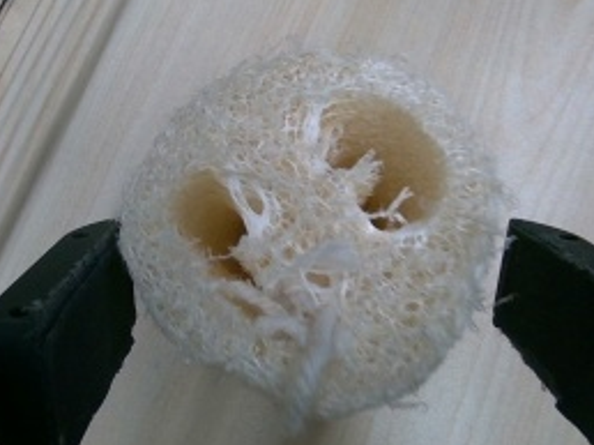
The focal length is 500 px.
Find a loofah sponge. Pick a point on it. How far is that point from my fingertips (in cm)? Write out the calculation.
Where the fingertips would meet: pixel (314, 250), depth ~ 11.4 cm
Loofah sponge: pixel (314, 208), depth ~ 8.0 cm
Ahead = object depth - fingertip depth = 8.0 - 11.4 = -3.4 cm
Right of the fingertips ~ -0.3 cm
Down from the fingertips ~ -0.9 cm
Total distance = sqrt(ahead**2 + right**2 + down**2) = sqrt((-3.4)**2 + (-0.3)**2 + (-0.9)**2) = 3.5 cm
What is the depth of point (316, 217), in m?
0.08
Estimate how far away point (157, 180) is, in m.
0.08
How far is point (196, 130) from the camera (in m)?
0.09
